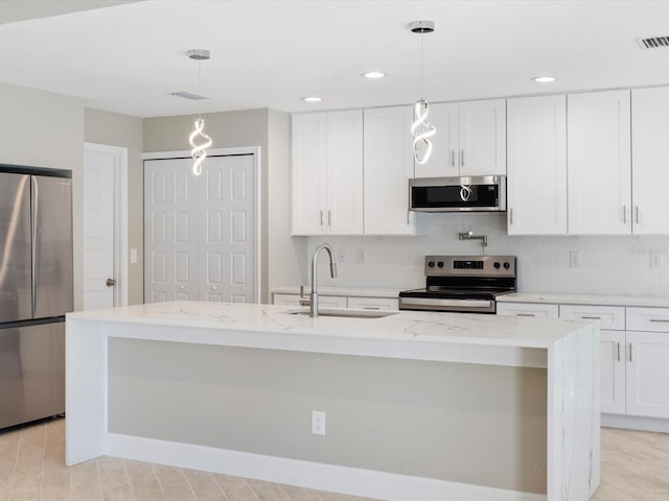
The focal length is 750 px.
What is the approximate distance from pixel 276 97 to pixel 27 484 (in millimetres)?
3221

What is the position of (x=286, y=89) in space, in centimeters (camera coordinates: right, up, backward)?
(-35, 117, -544)

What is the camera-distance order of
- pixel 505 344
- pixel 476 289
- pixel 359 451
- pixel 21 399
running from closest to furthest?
pixel 505 344 → pixel 359 451 → pixel 21 399 → pixel 476 289

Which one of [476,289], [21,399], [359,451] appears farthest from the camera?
[476,289]

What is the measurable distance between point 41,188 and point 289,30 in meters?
2.30

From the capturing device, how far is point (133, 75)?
5004 millimetres

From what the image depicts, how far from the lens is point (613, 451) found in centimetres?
466

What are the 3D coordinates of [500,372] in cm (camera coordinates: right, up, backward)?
(78, -58, -355)

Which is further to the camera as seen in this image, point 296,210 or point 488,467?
point 296,210

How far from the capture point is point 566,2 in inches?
136

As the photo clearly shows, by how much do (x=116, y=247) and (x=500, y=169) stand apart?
3378mm

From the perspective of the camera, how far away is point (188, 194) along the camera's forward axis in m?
6.64

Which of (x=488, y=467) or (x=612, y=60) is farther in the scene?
(x=612, y=60)

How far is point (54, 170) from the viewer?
17.9 ft

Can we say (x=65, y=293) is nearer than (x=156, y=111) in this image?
Yes

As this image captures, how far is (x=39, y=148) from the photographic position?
543 cm

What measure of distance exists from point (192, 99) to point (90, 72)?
1.07 meters

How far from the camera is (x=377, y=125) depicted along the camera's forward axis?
614 cm

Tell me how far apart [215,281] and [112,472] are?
8.20ft

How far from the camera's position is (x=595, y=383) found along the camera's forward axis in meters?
3.84

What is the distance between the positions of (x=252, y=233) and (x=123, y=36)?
2563 mm

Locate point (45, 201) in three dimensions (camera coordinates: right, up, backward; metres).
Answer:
(-2.01, 0.34, -5.21)

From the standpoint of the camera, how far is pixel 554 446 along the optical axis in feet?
10.4
